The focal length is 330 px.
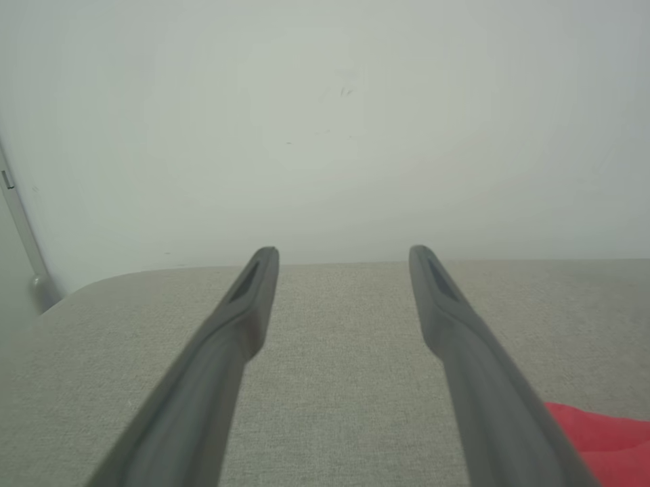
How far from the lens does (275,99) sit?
598mm

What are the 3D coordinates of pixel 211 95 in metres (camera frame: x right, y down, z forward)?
(-0.199, -0.264, 0.600)

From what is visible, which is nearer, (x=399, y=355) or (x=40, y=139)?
(x=399, y=355)

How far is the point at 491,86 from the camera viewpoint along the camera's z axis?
0.568 meters

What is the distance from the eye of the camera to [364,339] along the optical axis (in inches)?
13.43

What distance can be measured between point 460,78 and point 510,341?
18.46 inches

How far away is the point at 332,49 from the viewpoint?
560mm

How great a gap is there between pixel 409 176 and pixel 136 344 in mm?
516

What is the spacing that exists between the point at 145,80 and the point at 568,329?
28.96 inches

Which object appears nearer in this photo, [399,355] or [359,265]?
[399,355]

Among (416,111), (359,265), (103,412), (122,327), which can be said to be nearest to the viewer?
(103,412)

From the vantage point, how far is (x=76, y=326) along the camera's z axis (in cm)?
40.2

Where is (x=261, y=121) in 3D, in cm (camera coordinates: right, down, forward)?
(-11.5, -22.4, 61.5)

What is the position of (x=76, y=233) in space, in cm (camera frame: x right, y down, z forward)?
(-51.9, -2.1, 73.6)

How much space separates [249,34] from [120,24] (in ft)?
0.699

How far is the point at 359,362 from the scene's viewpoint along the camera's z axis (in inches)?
12.34

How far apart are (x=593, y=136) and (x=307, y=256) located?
24.58 inches

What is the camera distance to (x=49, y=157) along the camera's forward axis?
0.662 metres

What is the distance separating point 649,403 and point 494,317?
150mm

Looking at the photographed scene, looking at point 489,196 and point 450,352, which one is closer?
point 450,352

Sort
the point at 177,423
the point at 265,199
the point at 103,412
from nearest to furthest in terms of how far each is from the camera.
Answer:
the point at 177,423
the point at 103,412
the point at 265,199

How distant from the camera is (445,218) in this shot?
0.673 meters

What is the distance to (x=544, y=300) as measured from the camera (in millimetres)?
391
